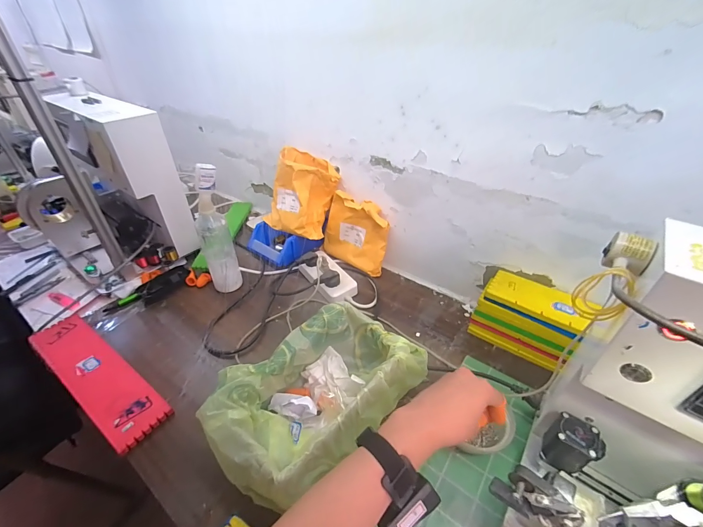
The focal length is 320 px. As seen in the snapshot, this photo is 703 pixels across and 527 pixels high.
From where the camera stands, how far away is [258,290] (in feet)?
2.316

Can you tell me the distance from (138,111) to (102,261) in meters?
0.370

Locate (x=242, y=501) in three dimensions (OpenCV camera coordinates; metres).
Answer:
(-0.140, 0.308, 0.408)

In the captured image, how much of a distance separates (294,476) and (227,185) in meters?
0.898

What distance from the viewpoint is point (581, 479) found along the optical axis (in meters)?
0.397

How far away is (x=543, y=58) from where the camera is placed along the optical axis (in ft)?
1.410

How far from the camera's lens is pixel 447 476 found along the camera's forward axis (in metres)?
0.427

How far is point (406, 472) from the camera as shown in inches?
12.43

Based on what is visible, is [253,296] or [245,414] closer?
[245,414]

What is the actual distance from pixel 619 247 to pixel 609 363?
0.111m

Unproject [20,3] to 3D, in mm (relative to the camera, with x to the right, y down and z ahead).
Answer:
(-1309, -1030, 1248)

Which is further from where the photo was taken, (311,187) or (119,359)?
(311,187)

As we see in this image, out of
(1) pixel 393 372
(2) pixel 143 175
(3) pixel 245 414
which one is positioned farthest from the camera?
(2) pixel 143 175

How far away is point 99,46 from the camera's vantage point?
1097 mm

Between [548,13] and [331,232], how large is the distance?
21.22 inches

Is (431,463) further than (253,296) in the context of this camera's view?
No

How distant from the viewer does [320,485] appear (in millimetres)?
298

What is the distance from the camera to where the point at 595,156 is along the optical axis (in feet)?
1.471

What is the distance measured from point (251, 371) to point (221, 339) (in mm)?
208

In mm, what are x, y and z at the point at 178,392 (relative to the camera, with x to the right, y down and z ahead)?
(-286, 214, 522)

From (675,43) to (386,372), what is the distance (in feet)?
1.707

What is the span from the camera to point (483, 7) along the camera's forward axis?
45.0 cm

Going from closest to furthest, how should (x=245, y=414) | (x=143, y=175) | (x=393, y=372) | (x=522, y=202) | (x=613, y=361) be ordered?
(x=613, y=361)
(x=245, y=414)
(x=393, y=372)
(x=522, y=202)
(x=143, y=175)
